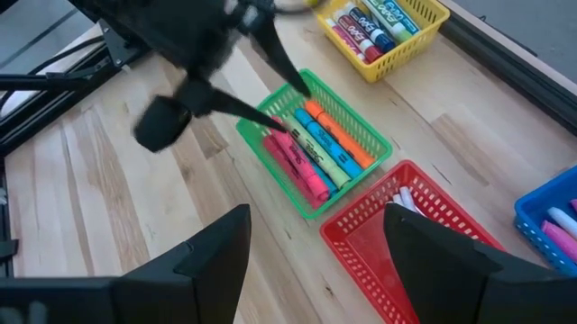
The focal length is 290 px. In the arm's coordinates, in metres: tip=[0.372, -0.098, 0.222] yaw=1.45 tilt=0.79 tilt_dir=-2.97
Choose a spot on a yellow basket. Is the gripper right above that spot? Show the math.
Yellow basket: pixel (383, 31)
Spot straight below the gripper: (360, 258)
Gap right in the picture ≈ 0.057 m
Gap up in the picture ≈ 0.273 m
Picture right, in the arm's axes = (cos(yaw), sin(yaw)) = (cos(1.45), sin(1.45)) = (0.121, 0.993)
Picture up, in the arm's axes = (-sin(yaw), cos(yaw)) = (-0.993, 0.121)
Move = gap right × picture right + gap up × picture up = 0.057 × (0.121, 0.993) + 0.273 × (-0.993, 0.121) = (-0.264, 0.090) m
New position = tip + move = (0.372, -0.098) + (-0.264, 0.090) = (0.108, -0.008) m
Length of the move = √((-0.264)² + 0.090²) = 0.279 m
Lined up (within 0.02 m)? 0.279 ≥ 0.02, so no
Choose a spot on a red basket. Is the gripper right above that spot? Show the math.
Red basket: pixel (368, 236)
Spot straight below the gripper: (360, 258)
Gap right in the picture ≈ 0.010 m
Gap up in the picture ≈ 0.023 m
Picture right, in the arm's axes = (cos(yaw), sin(yaw)) = (cos(1.45), sin(1.45)) = (0.121, 0.993)
Picture up, in the arm's axes = (-sin(yaw), cos(yaw)) = (-0.993, 0.121)
Move = gap right × picture right + gap up × picture up = 0.010 × (0.121, 0.993) + 0.023 × (-0.993, 0.121) = (-0.022, 0.013) m
New position = tip + move = (0.372, -0.098) + (-0.022, 0.013) = (0.350, -0.085) m
Length of the move = √((-0.022)² + 0.013²) = 0.026 m
Lined up (within 0.02 m)? 0.026 ≥ 0.02, so no
